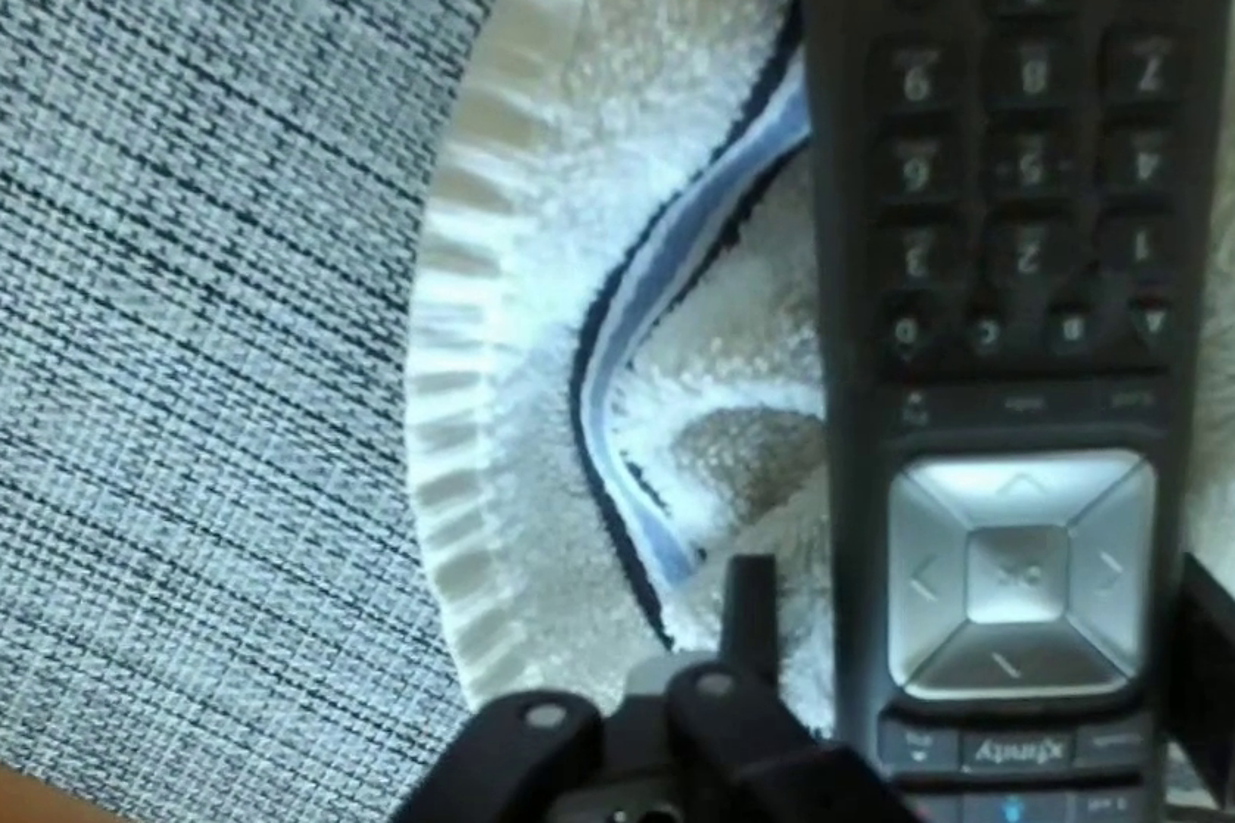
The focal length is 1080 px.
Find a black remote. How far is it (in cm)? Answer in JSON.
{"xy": [1016, 55], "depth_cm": 11.9}
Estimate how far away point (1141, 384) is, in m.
0.132
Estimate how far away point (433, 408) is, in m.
0.143
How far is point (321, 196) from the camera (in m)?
0.158
